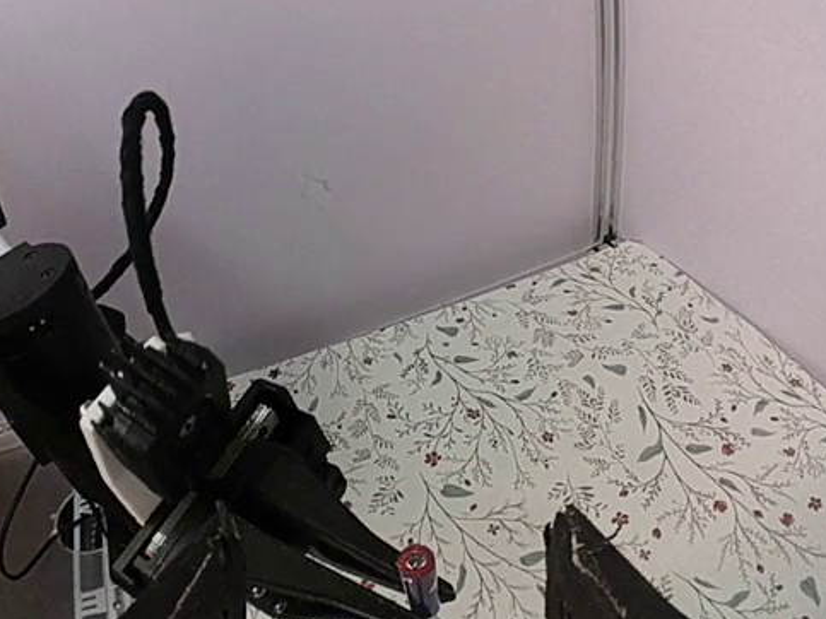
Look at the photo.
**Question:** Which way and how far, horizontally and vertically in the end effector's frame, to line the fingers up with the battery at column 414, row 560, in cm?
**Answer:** Right 0.7 cm / down 5.5 cm

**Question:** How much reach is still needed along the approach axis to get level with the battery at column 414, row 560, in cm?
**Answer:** Approx. 3.1 cm

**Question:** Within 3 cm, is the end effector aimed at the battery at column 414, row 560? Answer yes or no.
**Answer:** No

